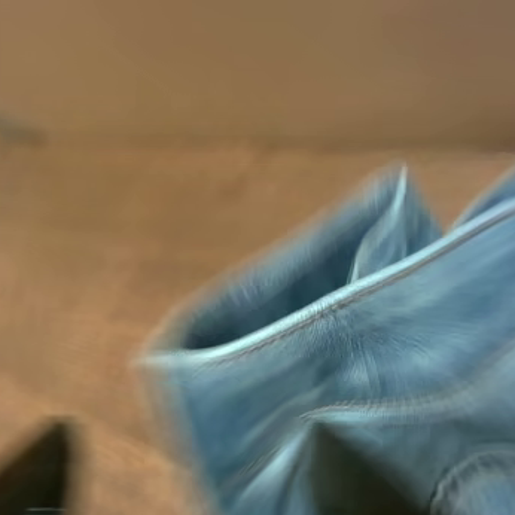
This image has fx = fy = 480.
Relative to the gripper, how far over to the left or right is the jeans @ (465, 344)? -> 21.1 centimeters to the right
What's the distance to the jeans from the camera position? -> 36.8 centimeters
